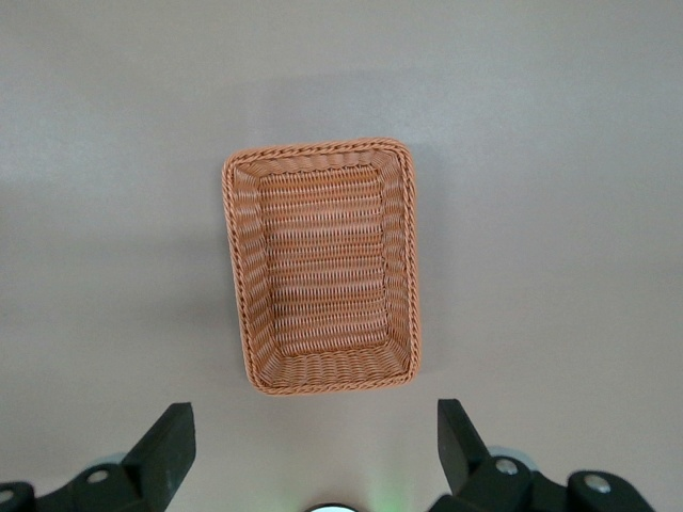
How broad is the basket?
A. 427 mm
B. 757 mm
C. 240 mm
Answer:
C
